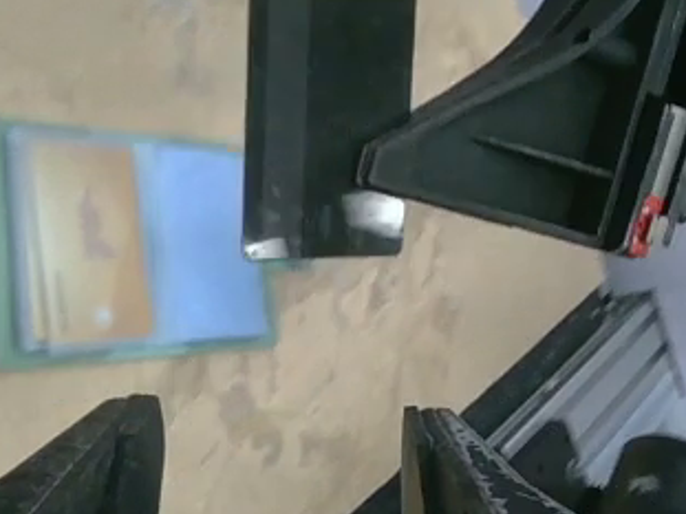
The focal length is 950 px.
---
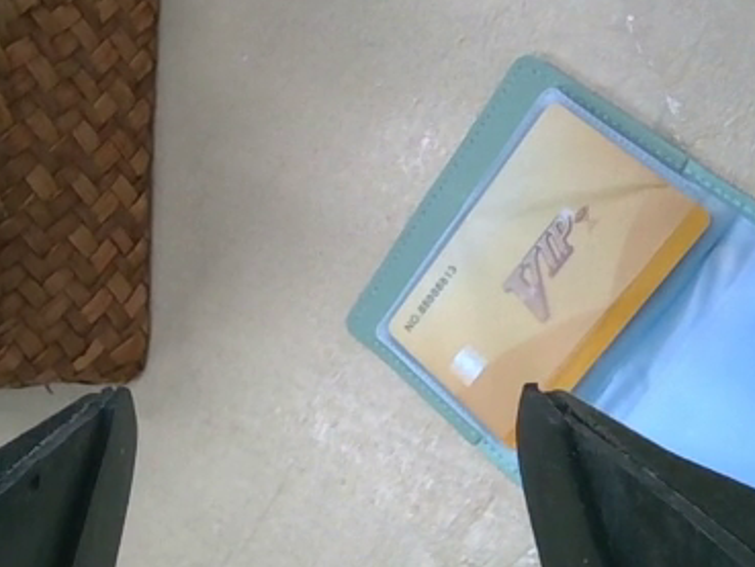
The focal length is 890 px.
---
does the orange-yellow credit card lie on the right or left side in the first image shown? Left.
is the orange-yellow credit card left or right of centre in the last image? Right.
